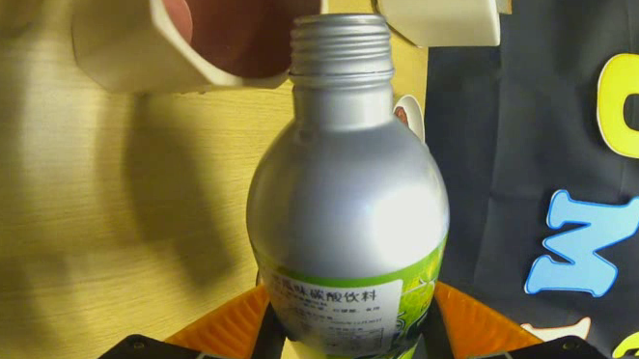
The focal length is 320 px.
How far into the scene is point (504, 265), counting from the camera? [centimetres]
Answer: ~64.8 centimetres.
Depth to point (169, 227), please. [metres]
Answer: ~0.206 metres.
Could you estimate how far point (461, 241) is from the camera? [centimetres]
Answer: ~69.3 centimetres.
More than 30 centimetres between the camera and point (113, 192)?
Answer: No.
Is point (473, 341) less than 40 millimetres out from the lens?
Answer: No.
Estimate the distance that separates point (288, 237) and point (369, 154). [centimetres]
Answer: ~3.2 centimetres.
